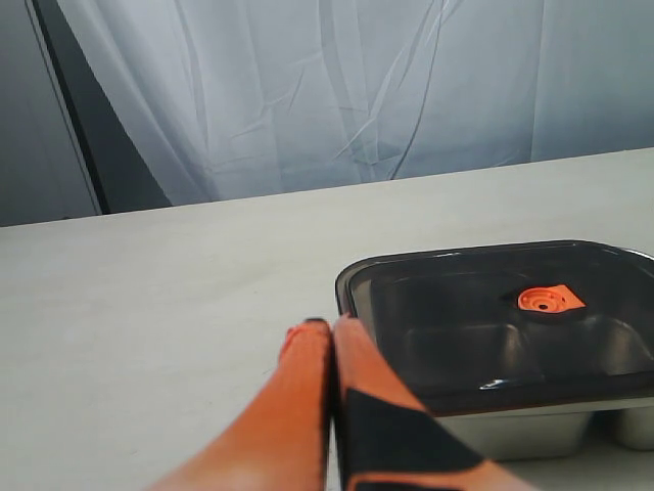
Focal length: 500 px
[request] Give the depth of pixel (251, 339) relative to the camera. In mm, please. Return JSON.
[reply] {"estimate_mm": 436}
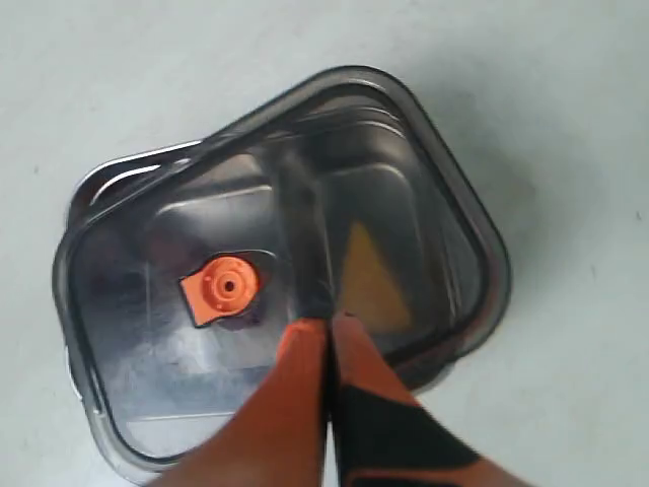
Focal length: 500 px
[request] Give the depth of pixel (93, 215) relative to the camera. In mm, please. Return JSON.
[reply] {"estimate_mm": 296}
